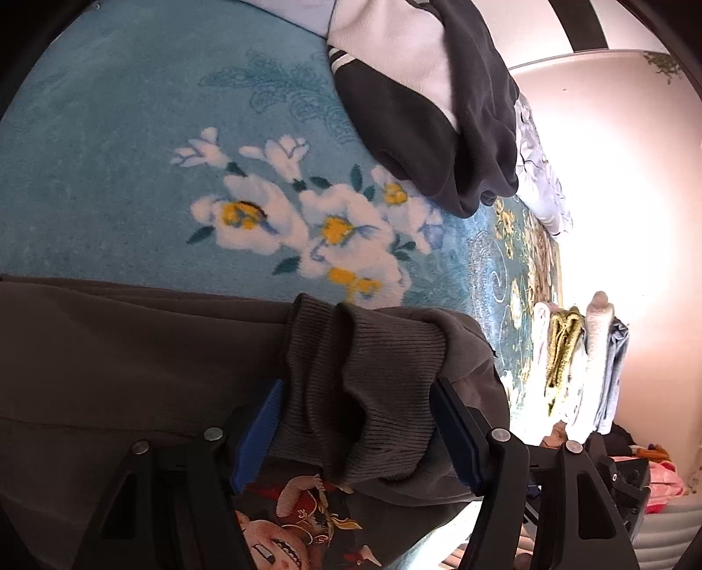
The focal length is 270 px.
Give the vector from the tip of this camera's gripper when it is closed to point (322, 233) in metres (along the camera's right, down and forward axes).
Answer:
(-0.021, -0.084, 0.043)

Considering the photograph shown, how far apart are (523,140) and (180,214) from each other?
69.8 centimetres

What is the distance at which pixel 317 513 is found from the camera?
0.110 metres

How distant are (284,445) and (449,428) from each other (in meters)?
0.076

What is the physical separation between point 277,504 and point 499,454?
0.330 ft

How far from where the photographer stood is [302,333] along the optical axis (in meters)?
0.124

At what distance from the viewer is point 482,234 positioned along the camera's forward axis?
1.104ft

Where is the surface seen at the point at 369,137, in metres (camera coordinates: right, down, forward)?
(0.012, -0.141, 0.192)

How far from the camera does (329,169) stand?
17.6 centimetres

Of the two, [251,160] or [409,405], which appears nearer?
[409,405]

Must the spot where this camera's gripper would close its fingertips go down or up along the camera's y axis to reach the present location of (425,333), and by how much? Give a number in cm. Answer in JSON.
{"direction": "up", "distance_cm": 2.2}

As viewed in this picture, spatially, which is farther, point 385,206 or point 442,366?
point 385,206

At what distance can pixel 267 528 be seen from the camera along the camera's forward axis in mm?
87

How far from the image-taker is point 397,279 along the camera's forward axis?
21.9 centimetres

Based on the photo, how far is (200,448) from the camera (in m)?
0.064

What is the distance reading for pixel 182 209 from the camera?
0.378 ft

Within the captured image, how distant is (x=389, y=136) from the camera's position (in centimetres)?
19.2

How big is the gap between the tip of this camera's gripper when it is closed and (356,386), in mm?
19

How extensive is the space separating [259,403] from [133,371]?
0.063m

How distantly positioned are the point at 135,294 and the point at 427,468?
16.7cm

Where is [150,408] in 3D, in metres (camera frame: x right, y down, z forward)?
(-0.090, 0.044, 0.088)

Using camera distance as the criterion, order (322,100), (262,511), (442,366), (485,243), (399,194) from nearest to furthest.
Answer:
(262,511), (442,366), (322,100), (399,194), (485,243)

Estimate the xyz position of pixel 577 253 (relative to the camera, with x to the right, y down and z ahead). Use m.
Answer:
(1.133, -0.279, 1.014)

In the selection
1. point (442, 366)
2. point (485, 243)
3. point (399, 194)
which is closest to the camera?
point (442, 366)

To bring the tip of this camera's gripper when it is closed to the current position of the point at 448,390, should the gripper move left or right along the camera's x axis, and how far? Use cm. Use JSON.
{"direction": "right", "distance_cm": 3.9}

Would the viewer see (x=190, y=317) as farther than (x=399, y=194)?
No

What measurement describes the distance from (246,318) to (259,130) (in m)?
0.121
